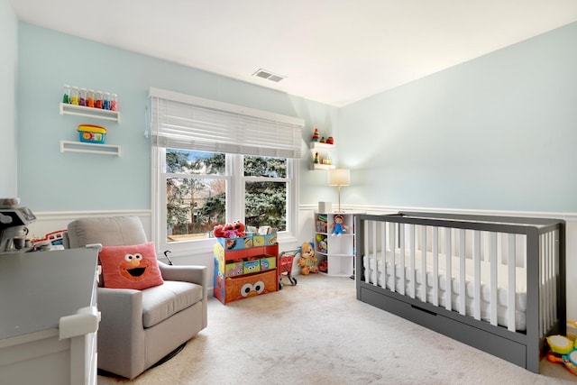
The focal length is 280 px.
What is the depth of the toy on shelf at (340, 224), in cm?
360.4
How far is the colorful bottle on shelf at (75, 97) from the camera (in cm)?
224.6
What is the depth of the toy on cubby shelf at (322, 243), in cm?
379.3
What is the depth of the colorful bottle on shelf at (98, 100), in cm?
233.6
